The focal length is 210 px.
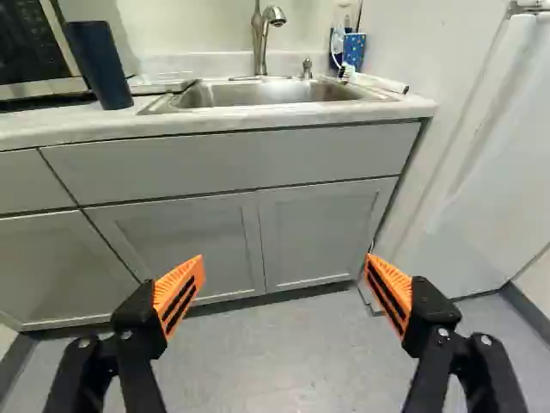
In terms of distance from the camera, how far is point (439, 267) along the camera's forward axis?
0.654 m

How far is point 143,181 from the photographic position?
0.473 metres

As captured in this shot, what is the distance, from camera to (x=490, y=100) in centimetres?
37.1

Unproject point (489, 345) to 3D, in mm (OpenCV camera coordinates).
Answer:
(99, 62, 93)

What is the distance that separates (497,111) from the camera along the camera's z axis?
0.376 m

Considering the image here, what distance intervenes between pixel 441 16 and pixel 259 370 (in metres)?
1.115

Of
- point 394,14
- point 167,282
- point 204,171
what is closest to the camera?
point 167,282

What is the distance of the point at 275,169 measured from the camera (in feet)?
1.688

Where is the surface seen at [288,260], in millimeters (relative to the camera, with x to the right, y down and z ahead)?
(19, 159, 726)

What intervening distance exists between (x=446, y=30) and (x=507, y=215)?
50.4 centimetres

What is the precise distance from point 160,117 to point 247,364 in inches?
31.22

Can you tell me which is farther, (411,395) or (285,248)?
(285,248)

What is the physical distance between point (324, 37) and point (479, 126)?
71.9cm

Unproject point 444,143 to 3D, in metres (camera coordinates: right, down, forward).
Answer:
(0.386, -0.174, 0.476)

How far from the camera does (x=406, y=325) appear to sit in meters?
0.117

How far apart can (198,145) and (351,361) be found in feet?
2.771

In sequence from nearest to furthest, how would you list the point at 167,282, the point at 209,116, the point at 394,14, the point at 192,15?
the point at 167,282 → the point at 209,116 → the point at 394,14 → the point at 192,15

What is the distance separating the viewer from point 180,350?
0.738 m

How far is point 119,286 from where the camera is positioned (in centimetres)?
64.4

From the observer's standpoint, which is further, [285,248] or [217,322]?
[217,322]

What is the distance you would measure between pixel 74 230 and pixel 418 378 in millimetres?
731

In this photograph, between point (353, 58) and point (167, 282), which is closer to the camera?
point (167, 282)

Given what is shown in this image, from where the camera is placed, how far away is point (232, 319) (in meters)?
0.821
